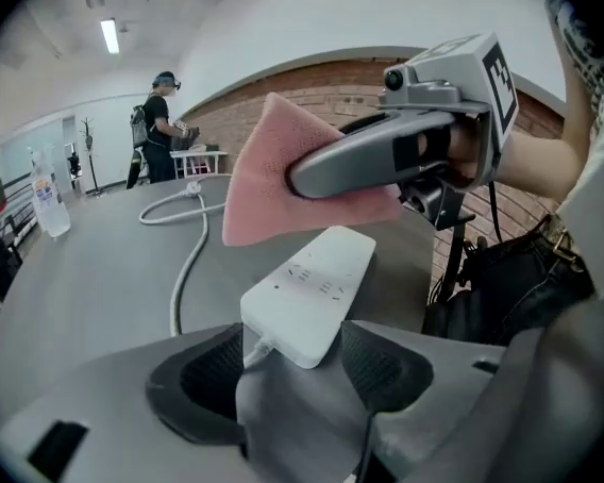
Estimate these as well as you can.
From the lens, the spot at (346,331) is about 0.067 m away.
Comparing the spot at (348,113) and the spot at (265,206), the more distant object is the spot at (348,113).
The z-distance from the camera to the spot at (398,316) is 0.168 m.
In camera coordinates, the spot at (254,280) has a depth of 0.184 m.
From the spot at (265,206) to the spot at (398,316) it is 0.192 m.
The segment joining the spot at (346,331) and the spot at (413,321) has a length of 0.160 m.
